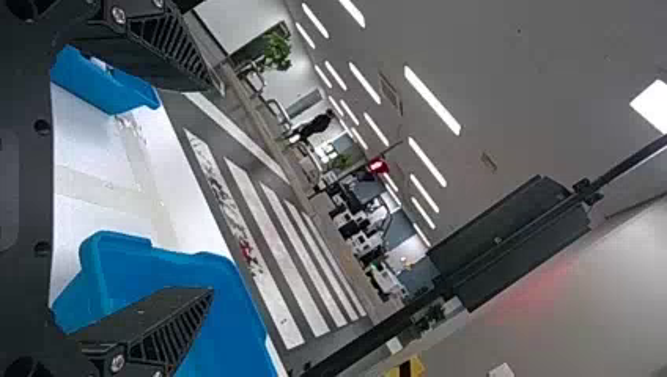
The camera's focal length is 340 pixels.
Prompt: Between the surface at column 310, row 90 and the surface at column 475, row 338, what's closest to the camera?
Response: the surface at column 475, row 338

Prompt: I need to know which of the surface at column 170, row 176 and the surface at column 592, row 223 is farther from the camera.
Response: the surface at column 592, row 223

Prompt: Farther one, the surface at column 436, row 285 or the surface at column 271, row 90?
Response: the surface at column 271, row 90

